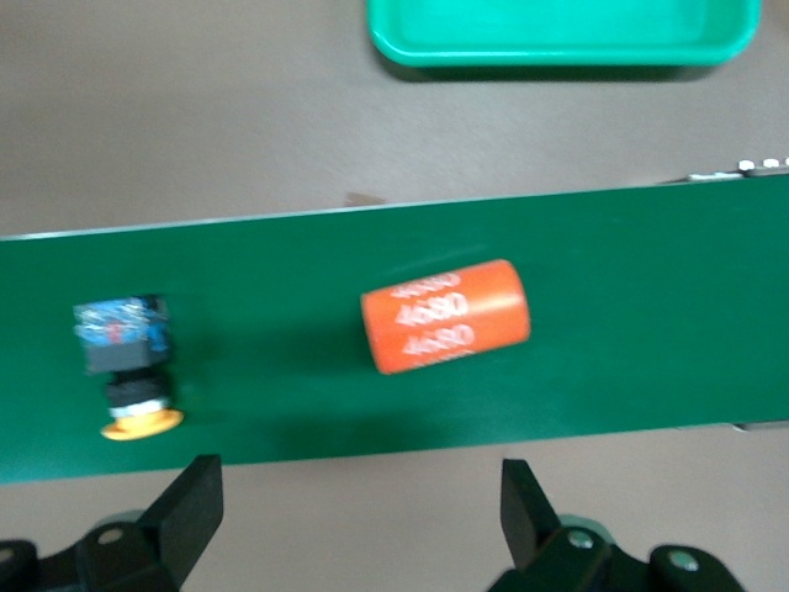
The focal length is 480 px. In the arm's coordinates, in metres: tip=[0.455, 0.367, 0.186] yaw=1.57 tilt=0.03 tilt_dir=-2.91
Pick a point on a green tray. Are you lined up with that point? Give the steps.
Green tray: at (421, 33)
Spot straight below the gripper: (379, 378)
Error right in the image ~ 0.031 m
Error up in the image ~ 0.225 m
Image right, in the arm's axes = (cos(yaw), sin(yaw)) = (cos(1.57), sin(1.57)) = (0.001, 1.000)
Image up, in the arm's axes = (-sin(yaw), cos(yaw)) = (-1.000, 0.001)
Move = error right * image right + error up * image up = 0.031 * (0.001, 1.000) + 0.225 * (-1.000, 0.001) = (-0.225, 0.031) m
Target = tip + move = (0.455, 0.367) + (-0.225, 0.031) = (0.230, 0.398) m
Distance to move = sqrt((-0.225)**2 + 0.031**2) = 0.227 m
Lined up (within 0.02 m)? 0.227 >= 0.02, so no
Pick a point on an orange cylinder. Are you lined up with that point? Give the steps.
Orange cylinder: at (441, 317)
Spot straight below the gripper: (379, 378)
Error right in the image ~ 0.034 m
Error up in the image ~ 0.041 m
Image right, in the arm's axes = (cos(yaw), sin(yaw)) = (cos(1.57), sin(1.57)) = (0.001, 1.000)
Image up, in the arm's axes = (-sin(yaw), cos(yaw)) = (-1.000, 0.001)
Move = error right * image right + error up * image up = 0.034 * (0.001, 1.000) + 0.041 * (-1.000, 0.001) = (-0.041, 0.034) m
Target = tip + move = (0.455, 0.367) + (-0.041, 0.034) = (0.414, 0.401) m
Distance to move = sqrt((-0.041)**2 + 0.034**2) = 0.053 m
Lined up (within 0.02 m)? 0.053 >= 0.02, so no
